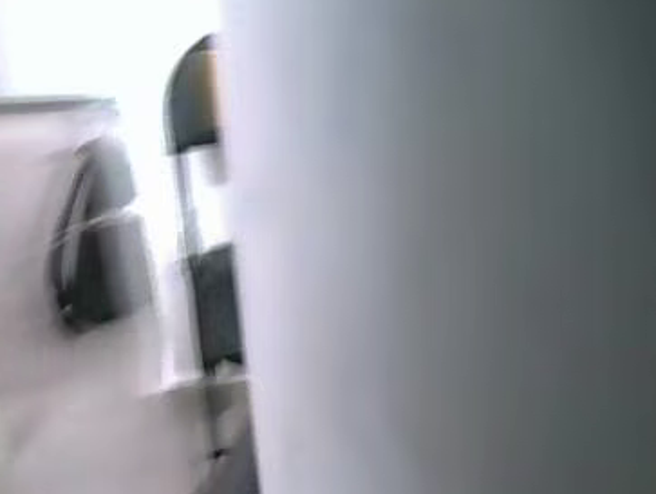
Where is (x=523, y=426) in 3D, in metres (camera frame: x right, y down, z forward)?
(0.014, 0.013, 0.049)

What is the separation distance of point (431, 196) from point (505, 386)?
0.55 inches

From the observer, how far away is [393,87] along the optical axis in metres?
0.050

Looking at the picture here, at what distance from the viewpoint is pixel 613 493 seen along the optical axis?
0.159 ft

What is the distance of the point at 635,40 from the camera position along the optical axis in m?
0.043

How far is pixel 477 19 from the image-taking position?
47 mm

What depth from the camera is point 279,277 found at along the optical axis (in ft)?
0.193

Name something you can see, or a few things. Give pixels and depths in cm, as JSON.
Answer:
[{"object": "leg", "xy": [600, 319], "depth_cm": 4.6}]

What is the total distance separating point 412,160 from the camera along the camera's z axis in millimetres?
49

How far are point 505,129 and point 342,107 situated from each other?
1.2 centimetres

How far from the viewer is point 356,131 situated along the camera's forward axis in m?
0.052

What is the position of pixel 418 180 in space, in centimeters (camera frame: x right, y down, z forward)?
(0.6, -0.4, 4.9)

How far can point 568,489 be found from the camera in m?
0.049
